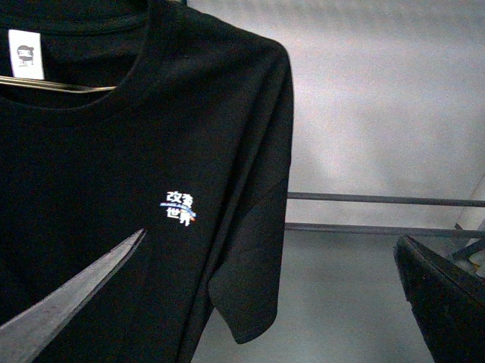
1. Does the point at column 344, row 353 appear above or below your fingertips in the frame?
In the frame, the point at column 344, row 353 is below the fingertips.
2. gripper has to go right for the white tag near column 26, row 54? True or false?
False.
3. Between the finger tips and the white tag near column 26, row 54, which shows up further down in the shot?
In the shot, the finger tips appear further down.
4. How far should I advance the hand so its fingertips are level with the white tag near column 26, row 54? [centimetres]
18.5 centimetres or so.
